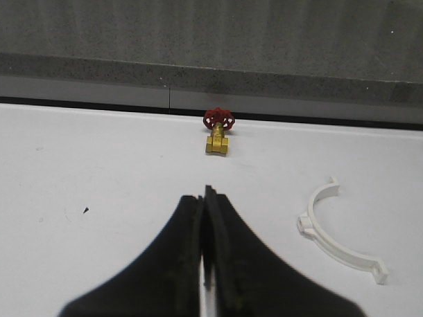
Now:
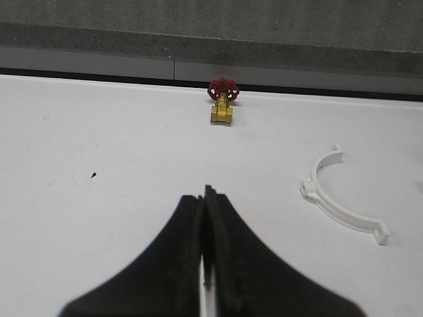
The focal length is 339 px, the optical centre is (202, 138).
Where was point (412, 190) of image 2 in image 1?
[409, 225]
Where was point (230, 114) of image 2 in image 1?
[225, 145]
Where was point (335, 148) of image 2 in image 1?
[332, 181]
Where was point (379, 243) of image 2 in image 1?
[378, 282]
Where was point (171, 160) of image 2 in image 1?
[166, 193]
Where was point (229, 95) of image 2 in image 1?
[225, 125]
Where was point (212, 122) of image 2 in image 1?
[207, 153]
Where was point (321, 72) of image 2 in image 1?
[316, 101]
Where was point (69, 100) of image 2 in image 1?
[63, 129]
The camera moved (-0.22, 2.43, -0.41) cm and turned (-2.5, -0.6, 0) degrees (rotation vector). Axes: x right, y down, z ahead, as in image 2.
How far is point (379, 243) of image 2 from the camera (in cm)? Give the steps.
Same point in image 1: (378, 282)
Lens distortion: small
With the camera's turn undone = (378, 282) rotated by (2.5, 0.6, 0) degrees = (379, 266)
Disparity in y = 266 - 243 = 23 px
Pixels from centre = 266 - 138 = 128 px
Depth = (focal length · move down - pixels from centre · move ahead) / disparity = (339 · 2.43 - 128 · (-0.41)) / 23 = (823.77 - (-52.48)) / 23 = 876.25 / 23 = 38.1 cm
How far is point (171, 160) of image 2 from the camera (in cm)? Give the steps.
Same point in image 1: (166, 193)
Lens distortion: small
With the camera's turn undone = (166, 193) rotated by (2.5, 0.6, 0) degrees = (170, 178)
Disparity in y = 178 - 160 = 18 px
Pixels from centre = 178 - 138 = 40 px
Depth = (focal length · move down - pixels from centre · move ahead) / disparity = (339 · 2.43 - 40 · (-0.41)) / 18 = (823.77 - (-16.4)) / 18 = 840.17 / 18 = 46.7 cm
